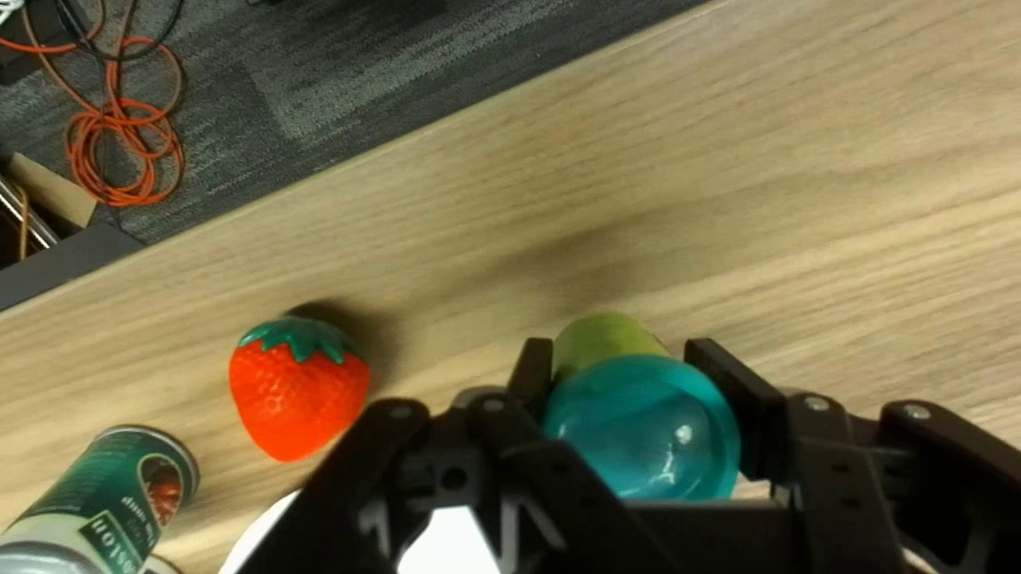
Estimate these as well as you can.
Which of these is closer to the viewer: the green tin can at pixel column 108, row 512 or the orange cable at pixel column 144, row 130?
The green tin can.
